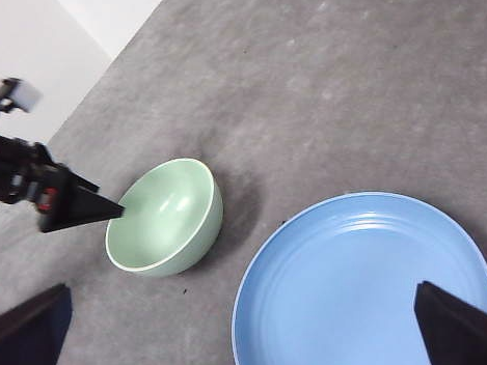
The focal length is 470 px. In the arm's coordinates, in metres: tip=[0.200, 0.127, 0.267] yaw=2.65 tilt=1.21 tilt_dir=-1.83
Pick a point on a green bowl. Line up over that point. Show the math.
Green bowl: pixel (166, 218)
Where the gripper would land: below the picture
Offset right in the picture ≈ -0.236 m
Offset up in the picture ≈ 0.288 m
Picture right, in the arm's axes = (cos(yaw), sin(yaw)) = (cos(2.65), sin(2.65)) = (-0.882, 0.472)
Picture up, in the arm's axes = (-sin(yaw), cos(yaw)) = (-0.472, -0.882)
Move = offset right × picture right + offset up × picture up = -0.236 × (-0.882, 0.472) + 0.288 × (-0.472, -0.882) = (0.072, -0.365) m
New position = tip + move = (0.200, 0.127) + (0.072, -0.365) = (0.272, -0.238) m
Length of the move = √(0.072² + (-0.365)²) = 0.372 m
Lined up already (within 0.02 m)? 0.372 ≥ 0.02, so no
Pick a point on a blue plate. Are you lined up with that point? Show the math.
Blue plate: pixel (364, 311)
Where the gripper would land: below the picture
Offset right in the picture ≈ -0.033 m
Offset up in the picture ≈ 0.119 m
Picture right, in the arm's axes = (cos(yaw), sin(yaw)) = (cos(2.65), sin(2.65)) = (-0.882, 0.472)
Picture up, in the arm's axes = (-sin(yaw), cos(yaw)) = (-0.472, -0.882)
Move = offset right × picture right + offset up × picture up = -0.033 × (-0.882, 0.472) + 0.119 × (-0.472, -0.882) = (-0.027, -0.121) m
New position = tip + move = (0.200, 0.127) + (-0.027, -0.121) = (0.173, 0.006) m
Length of the move = √((-0.027)² + (-0.121)²) = 0.124 m
Lined up (within 0.02 m)? 0.124 ≥ 0.02, so no
